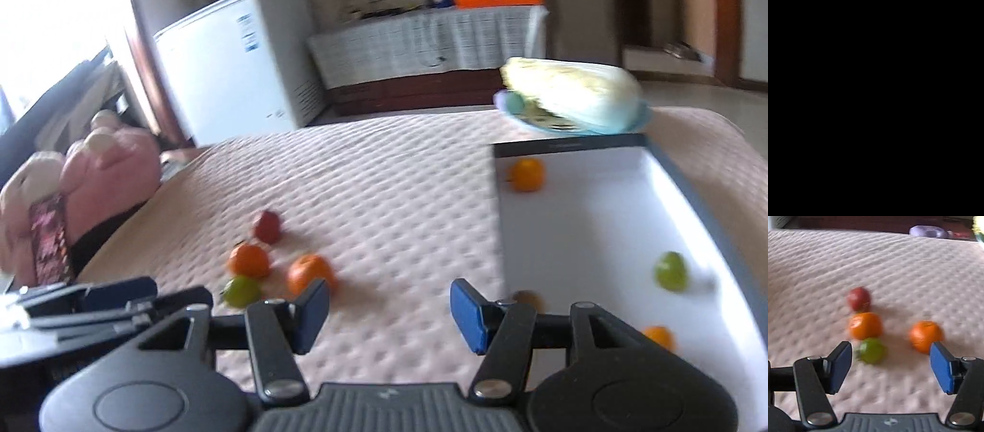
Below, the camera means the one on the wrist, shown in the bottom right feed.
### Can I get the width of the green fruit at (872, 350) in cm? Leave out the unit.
3.0

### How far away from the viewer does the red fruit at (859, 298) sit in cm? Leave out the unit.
31.2

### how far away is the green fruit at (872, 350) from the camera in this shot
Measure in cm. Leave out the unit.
24.6

